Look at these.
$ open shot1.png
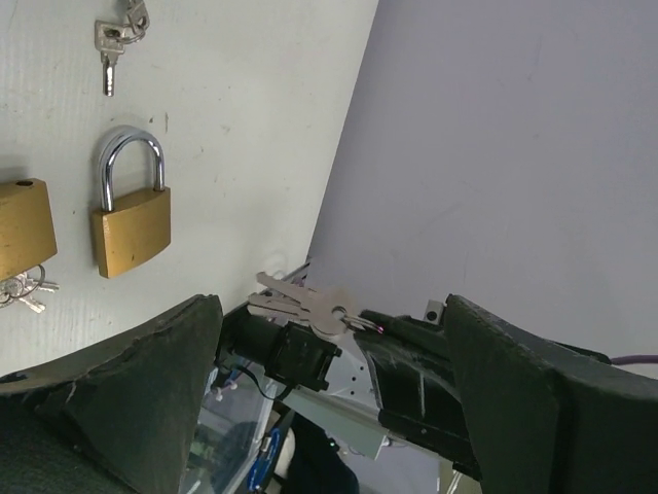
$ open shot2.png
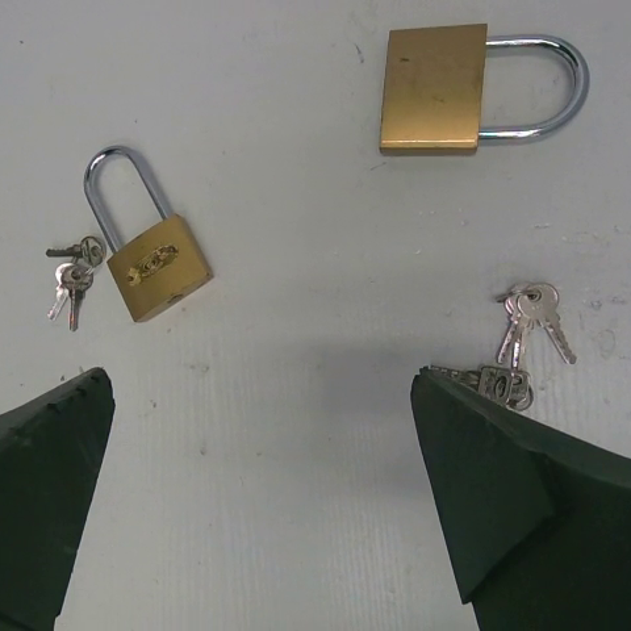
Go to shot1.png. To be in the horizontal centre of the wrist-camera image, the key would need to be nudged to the right.
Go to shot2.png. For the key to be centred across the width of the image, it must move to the right.
